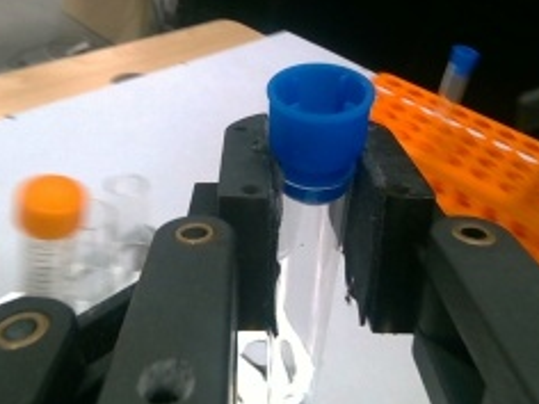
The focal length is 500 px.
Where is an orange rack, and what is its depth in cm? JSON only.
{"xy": [503, 179], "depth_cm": 37.3}
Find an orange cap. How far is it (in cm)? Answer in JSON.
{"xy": [49, 192], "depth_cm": 15.5}
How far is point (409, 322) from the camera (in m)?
0.088
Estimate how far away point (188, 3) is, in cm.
150.4
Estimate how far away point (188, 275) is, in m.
0.064
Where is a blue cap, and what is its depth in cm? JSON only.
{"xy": [318, 92], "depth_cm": 9.7}
